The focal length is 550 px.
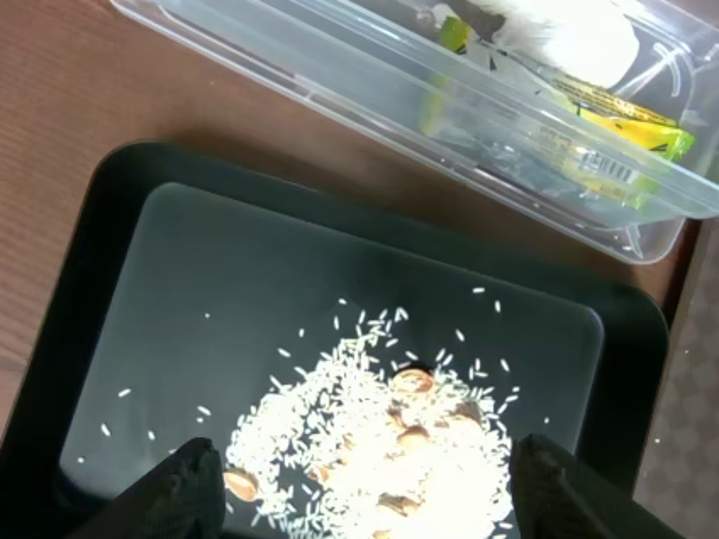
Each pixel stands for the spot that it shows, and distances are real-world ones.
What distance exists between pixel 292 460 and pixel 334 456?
2.1 centimetres

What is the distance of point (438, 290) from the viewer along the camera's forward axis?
0.934 feet

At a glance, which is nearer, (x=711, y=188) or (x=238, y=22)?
(x=711, y=188)

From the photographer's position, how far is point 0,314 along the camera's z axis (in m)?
0.274

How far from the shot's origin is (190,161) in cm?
26.2

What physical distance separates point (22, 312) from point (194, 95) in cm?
14.0

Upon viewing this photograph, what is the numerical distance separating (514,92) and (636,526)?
6.41 inches

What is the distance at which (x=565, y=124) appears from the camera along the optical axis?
0.631ft

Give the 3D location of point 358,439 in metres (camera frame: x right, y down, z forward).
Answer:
(0.000, 0.085, 0.274)

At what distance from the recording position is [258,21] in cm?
24.5

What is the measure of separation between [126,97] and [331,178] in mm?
115

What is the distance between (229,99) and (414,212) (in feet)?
0.373

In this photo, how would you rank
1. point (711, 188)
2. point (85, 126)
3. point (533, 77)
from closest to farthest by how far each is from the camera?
point (711, 188), point (533, 77), point (85, 126)

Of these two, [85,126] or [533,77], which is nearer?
[533,77]

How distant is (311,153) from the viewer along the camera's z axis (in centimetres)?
28.9

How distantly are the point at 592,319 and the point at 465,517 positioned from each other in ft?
0.397

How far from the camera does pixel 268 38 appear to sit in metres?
0.264

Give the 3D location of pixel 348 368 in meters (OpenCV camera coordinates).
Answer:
(-0.006, 0.050, 0.279)

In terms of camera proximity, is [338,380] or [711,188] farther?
[338,380]

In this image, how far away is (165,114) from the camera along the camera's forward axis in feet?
0.940

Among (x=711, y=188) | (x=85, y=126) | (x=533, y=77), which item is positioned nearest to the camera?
(x=711, y=188)

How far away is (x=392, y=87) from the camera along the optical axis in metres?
0.248

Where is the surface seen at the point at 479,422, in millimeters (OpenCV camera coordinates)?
(61, 78, 279)
